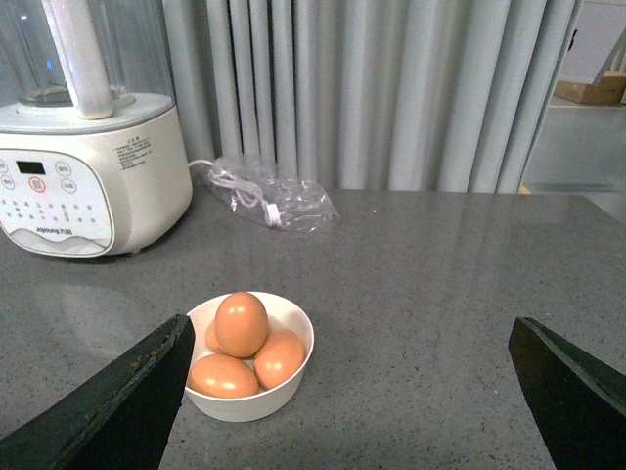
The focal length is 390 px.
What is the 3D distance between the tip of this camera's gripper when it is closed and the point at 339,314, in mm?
316

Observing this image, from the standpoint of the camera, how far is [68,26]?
1.225ft

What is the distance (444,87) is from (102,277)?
57.3 centimetres

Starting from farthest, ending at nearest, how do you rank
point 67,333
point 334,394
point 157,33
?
1. point 157,33
2. point 67,333
3. point 334,394

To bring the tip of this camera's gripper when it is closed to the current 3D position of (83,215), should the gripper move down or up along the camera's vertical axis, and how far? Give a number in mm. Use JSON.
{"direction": "up", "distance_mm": 49}

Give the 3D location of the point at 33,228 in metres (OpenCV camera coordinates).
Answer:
(-0.328, -0.013, 0.452)

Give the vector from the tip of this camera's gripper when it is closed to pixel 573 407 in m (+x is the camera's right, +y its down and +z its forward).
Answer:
(0.045, 0.012, -0.022)

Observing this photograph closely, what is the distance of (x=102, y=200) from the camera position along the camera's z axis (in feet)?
1.394

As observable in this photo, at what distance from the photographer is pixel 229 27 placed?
571mm

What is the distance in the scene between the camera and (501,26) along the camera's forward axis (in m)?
0.544

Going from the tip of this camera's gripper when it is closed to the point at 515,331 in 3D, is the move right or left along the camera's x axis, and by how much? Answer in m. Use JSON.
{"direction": "right", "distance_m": 0.044}

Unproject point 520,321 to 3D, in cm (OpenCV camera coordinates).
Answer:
(5.2, 2.1, 9.7)

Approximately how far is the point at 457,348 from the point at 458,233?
23.6 centimetres

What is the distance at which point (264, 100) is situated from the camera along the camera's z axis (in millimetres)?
618

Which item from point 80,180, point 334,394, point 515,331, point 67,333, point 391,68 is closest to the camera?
point 515,331

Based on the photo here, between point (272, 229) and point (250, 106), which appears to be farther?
point (250, 106)

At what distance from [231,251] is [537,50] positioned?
1.733 ft

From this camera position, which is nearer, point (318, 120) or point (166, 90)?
point (166, 90)

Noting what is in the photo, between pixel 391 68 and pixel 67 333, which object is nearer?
pixel 67 333

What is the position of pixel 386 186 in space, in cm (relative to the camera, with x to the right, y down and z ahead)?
(13.5, -9.8, 72.0)

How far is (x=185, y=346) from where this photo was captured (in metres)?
0.097

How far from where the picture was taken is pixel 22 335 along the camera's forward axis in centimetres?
38.3

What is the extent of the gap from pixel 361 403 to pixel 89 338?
26.9 centimetres

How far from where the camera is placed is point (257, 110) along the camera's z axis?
24.92 inches

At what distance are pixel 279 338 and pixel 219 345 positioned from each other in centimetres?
5.1

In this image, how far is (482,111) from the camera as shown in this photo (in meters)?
0.621

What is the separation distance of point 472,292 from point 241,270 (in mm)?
275
